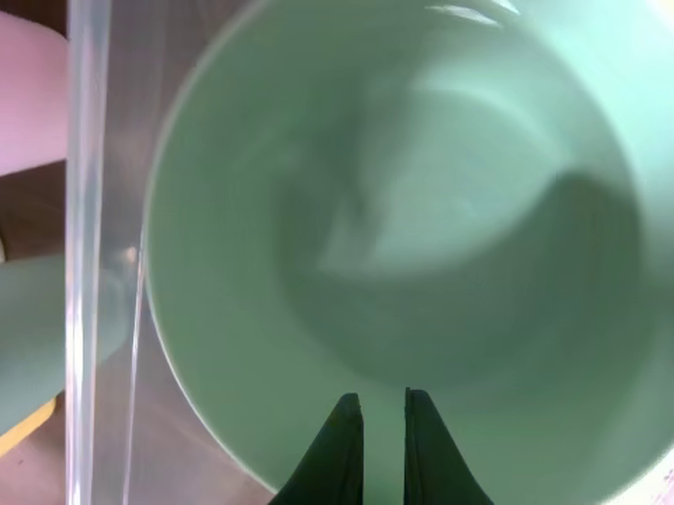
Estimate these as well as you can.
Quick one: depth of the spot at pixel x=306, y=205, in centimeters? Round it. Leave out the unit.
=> 16
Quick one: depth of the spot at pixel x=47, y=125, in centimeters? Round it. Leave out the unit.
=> 19
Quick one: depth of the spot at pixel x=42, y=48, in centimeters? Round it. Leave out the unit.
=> 19
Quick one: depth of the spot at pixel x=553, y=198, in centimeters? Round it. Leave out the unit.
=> 14
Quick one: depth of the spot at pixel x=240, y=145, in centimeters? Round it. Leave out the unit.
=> 14
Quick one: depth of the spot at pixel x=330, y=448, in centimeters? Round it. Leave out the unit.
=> 7
